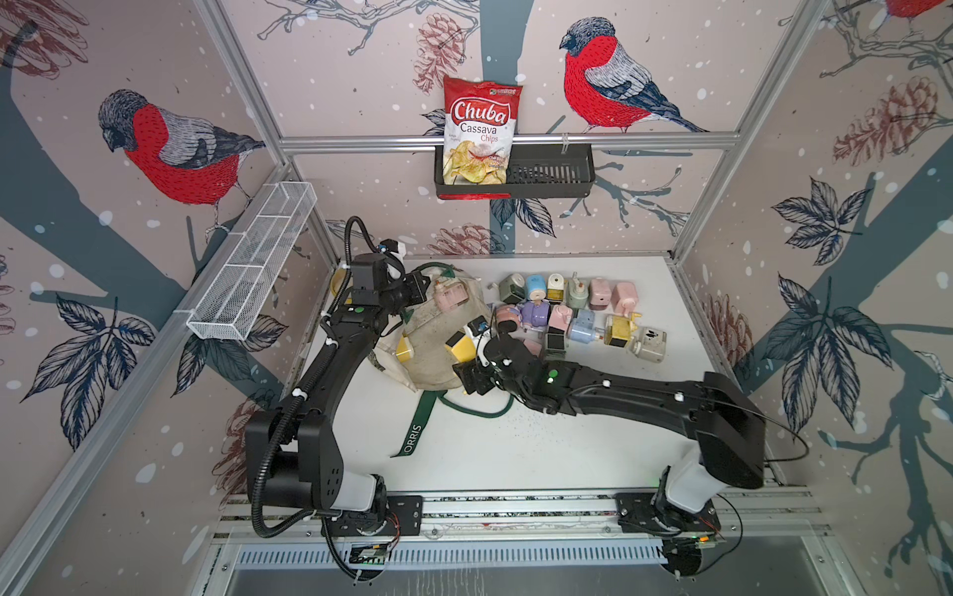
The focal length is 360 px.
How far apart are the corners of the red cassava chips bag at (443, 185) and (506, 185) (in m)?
0.158
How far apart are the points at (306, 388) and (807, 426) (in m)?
0.982
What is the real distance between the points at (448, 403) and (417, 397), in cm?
8.8
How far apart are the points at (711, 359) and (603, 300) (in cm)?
32.9
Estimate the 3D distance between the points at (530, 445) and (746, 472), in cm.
48.5
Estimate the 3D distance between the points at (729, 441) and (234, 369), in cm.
93.1
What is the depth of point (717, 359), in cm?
102.3
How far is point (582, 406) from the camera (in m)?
0.550
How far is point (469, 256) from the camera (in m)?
1.272
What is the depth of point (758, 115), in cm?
87.6
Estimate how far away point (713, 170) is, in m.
1.027
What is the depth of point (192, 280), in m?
0.696
